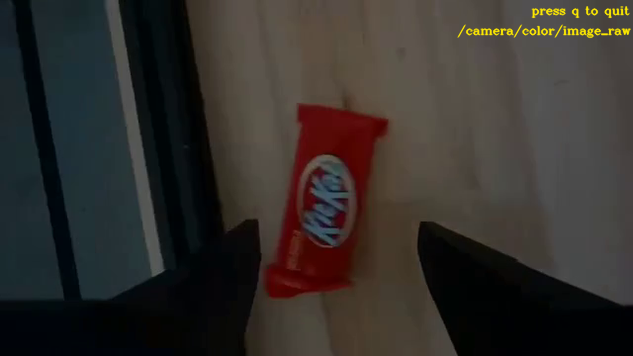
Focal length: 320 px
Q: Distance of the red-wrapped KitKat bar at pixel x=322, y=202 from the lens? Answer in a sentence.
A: From the viewpoint of this photo, the red-wrapped KitKat bar at pixel x=322, y=202 is 12 cm away.
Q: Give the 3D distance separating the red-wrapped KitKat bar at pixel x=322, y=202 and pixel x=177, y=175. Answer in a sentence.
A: The estimated distance from pixel x=177, y=175 to the red-wrapped KitKat bar at pixel x=322, y=202 is 6 cm.
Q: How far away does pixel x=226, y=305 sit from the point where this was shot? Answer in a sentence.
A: From the viewpoint of this photo, pixel x=226, y=305 is 7 cm away.
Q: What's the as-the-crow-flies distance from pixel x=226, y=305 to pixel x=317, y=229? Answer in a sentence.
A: In the real scene, pixel x=226, y=305 and pixel x=317, y=229 are separated by 5 cm, point to point.
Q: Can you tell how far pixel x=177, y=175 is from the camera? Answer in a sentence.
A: The camera is separated from pixel x=177, y=175 by 12 cm.
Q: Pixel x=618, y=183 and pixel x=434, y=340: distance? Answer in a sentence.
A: Pixel x=434, y=340 lies at a distance from pixel x=618, y=183 of about 9 cm.
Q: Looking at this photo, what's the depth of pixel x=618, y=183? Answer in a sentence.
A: Along the camera's viewing axis, pixel x=618, y=183 is 11 cm out.
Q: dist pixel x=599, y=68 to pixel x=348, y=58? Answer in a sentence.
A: The direct distance between pixel x=599, y=68 and pixel x=348, y=58 works out to 9 cm.
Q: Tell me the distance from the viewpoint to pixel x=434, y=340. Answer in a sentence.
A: Looking through the camera, pixel x=434, y=340 is about 12 cm away.
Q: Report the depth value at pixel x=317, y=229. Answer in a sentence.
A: The camera's distance to pixel x=317, y=229 comes out to 12 cm.
